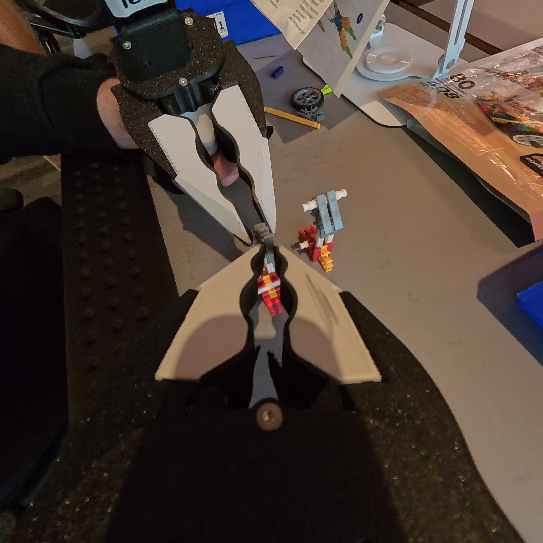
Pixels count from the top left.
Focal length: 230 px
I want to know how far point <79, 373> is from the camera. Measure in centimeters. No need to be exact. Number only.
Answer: 18
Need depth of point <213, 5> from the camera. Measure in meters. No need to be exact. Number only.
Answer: 0.36
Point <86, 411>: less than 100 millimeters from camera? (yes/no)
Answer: no
